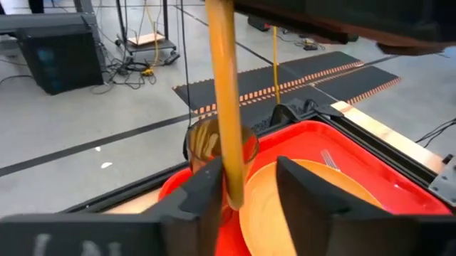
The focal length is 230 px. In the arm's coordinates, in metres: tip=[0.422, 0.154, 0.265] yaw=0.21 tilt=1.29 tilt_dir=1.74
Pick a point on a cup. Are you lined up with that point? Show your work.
Cup: at (203, 134)
Where the gripper would land, going straight down: below the picture
Offset right in the picture ≈ -0.031 m
Offset up in the picture ≈ 0.171 m
Picture right, in the arm's axes = (cos(yaw), sin(yaw)) = (cos(0.21), sin(0.21)) = (0.978, 0.208)
Picture up, in the arm's axes = (-sin(yaw), cos(yaw)) = (-0.208, 0.978)
Move = offset right * picture right + offset up * picture up = -0.031 * (0.978, 0.208) + 0.171 * (-0.208, 0.978) = (-0.066, 0.161) m
New position = tip + move = (0.422, 0.154) + (-0.066, 0.161) = (0.356, 0.315) m
Length of the move = sqrt((-0.066)^2 + 0.161^2) = 0.174 m
Lined up (within 0.02 m)? 0.174 >= 0.02, so no
